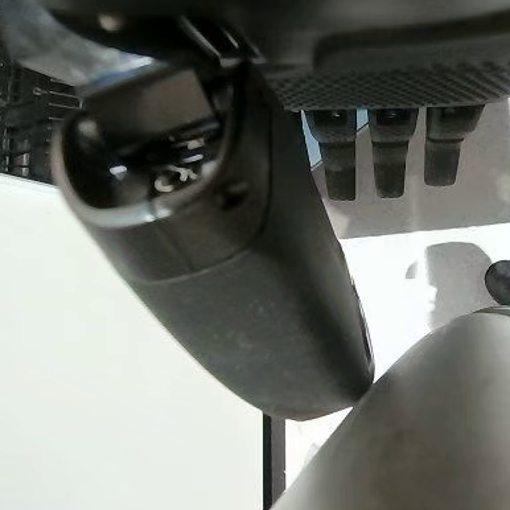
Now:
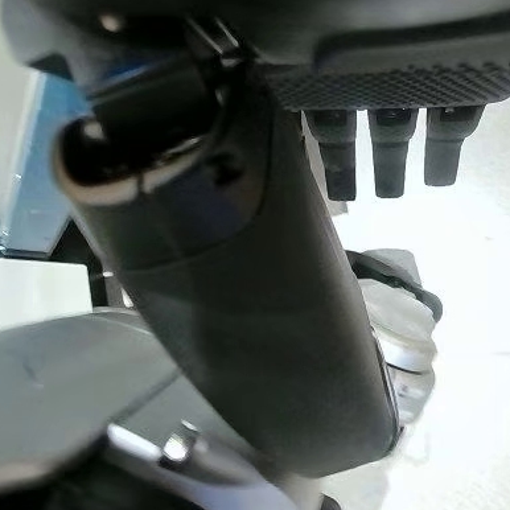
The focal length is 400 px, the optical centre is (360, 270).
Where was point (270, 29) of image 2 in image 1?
on the gripper
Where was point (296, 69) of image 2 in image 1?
on the gripper
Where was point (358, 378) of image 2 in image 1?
on the gripper
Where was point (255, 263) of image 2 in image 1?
on the gripper
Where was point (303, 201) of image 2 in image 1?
on the gripper
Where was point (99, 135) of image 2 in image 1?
on the gripper
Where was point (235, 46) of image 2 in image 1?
on the gripper
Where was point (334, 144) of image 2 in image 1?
on the gripper
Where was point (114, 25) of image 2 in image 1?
on the gripper
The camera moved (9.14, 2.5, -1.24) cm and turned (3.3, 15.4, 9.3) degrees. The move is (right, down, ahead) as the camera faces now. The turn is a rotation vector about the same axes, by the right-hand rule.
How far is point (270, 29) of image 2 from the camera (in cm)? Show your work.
In image 1: it moves with the camera, so can't triangulate
Estimated depth ~ 5.0 cm
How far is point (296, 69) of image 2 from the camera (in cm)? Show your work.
In image 1: it moves with the camera, so can't triangulate
Estimated depth ~ 6.6 cm
